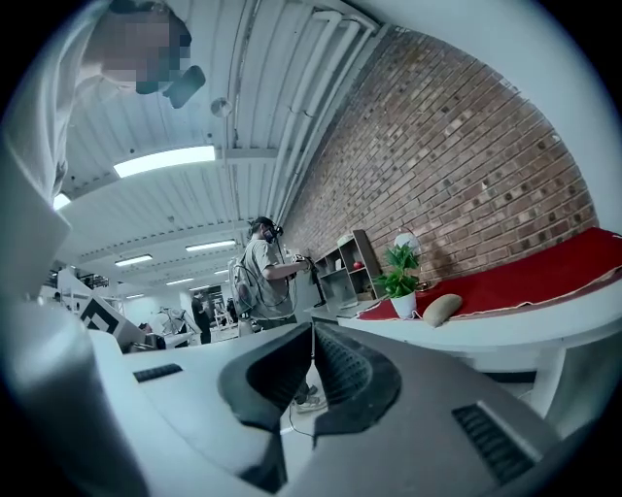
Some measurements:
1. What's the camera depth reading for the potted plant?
Maybe 1.7 feet.
